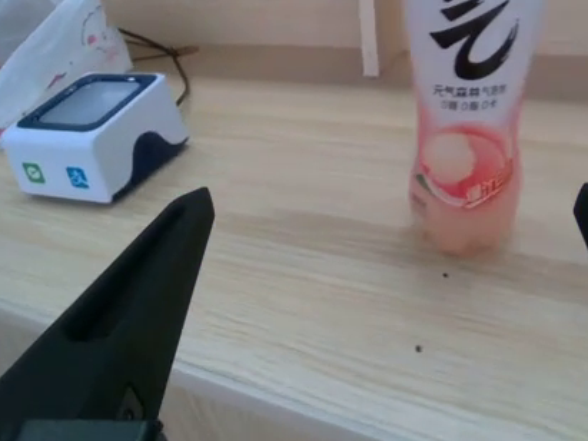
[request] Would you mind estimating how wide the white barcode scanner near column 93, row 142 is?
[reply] 14.4 cm, roughly.
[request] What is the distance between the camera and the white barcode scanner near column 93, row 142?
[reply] 34.7 cm or so.
